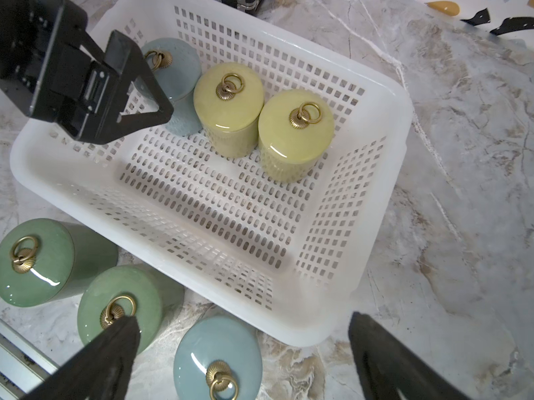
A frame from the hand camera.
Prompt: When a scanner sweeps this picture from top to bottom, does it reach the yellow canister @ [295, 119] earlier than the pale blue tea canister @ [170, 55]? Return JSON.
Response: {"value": "no"}

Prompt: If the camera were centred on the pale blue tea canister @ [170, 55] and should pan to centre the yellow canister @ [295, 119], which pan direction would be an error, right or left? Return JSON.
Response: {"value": "left"}

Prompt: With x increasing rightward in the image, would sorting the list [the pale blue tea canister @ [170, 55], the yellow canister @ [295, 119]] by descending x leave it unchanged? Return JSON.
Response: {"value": "no"}

